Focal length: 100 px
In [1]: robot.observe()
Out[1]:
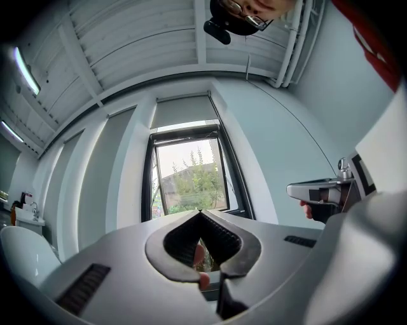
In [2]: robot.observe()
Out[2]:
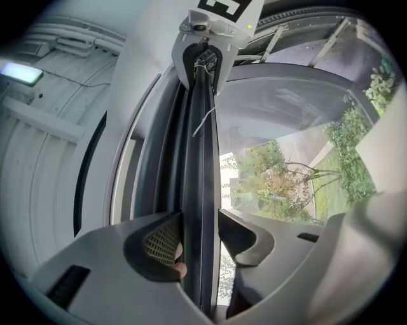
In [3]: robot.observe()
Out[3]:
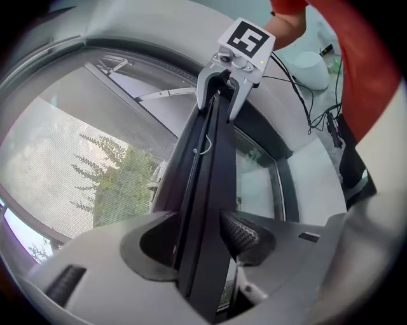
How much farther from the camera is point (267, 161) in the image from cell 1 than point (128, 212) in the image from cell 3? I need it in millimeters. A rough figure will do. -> 165 millimeters
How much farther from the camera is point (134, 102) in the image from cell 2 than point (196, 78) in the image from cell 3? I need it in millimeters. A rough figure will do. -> 136 millimeters
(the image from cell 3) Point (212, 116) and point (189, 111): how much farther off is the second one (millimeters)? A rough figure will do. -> 302 millimeters
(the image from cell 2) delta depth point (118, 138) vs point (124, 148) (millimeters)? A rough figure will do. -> 435 millimeters
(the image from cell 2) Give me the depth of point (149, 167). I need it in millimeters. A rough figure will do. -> 103 millimeters
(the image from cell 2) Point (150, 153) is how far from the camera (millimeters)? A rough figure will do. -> 107 millimeters
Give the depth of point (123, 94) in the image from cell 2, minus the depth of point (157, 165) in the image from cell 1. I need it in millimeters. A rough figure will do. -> -587 millimeters
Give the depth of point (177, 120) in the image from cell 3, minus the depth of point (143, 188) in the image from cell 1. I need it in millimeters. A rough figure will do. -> -129 millimeters
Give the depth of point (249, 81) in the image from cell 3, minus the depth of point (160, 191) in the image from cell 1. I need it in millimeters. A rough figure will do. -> -779 millimeters
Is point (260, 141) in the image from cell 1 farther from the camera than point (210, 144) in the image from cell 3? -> Yep
